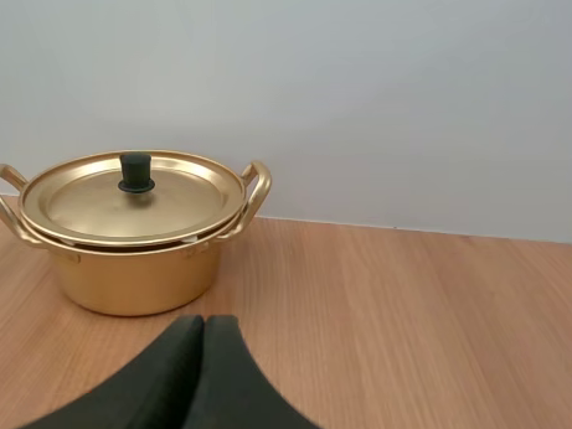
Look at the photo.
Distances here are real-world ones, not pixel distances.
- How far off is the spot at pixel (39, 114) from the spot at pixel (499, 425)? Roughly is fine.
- 0.46 m
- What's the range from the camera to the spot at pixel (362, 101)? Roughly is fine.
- 0.45 m
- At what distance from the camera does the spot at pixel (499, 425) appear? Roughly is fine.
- 0.30 m
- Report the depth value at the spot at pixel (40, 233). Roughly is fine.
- 0.31 m
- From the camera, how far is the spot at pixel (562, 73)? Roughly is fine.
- 0.44 m
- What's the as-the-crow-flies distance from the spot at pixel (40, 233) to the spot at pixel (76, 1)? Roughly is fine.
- 0.22 m
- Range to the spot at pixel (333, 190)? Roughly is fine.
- 0.49 m
